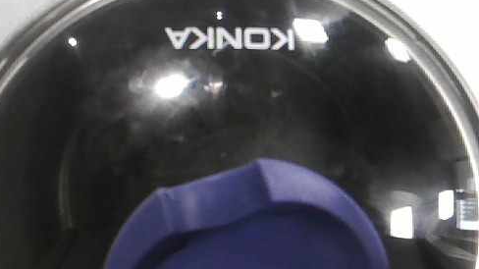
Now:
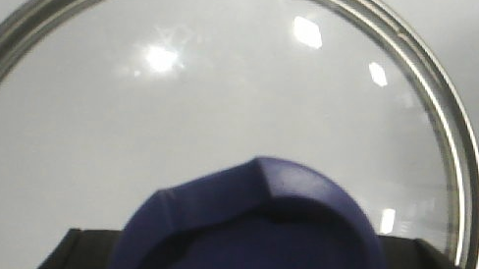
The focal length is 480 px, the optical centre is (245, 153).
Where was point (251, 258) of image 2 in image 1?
moved
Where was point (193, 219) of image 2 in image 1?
moved
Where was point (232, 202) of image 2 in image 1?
moved
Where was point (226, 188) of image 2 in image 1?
moved
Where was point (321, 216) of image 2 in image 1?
on the gripper
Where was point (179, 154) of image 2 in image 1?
out of view
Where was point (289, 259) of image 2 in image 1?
moved
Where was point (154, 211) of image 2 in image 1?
on the gripper
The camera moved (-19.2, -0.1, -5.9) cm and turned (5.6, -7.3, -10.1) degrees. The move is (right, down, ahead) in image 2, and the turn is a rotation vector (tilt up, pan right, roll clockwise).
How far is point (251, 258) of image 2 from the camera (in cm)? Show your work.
In image 1: it moved, so can't triangulate
Depth by eye ≈ 8.8 cm
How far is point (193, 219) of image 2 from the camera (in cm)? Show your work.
In image 1: it moved, so can't triangulate
Depth by eye ≈ 8.1 cm
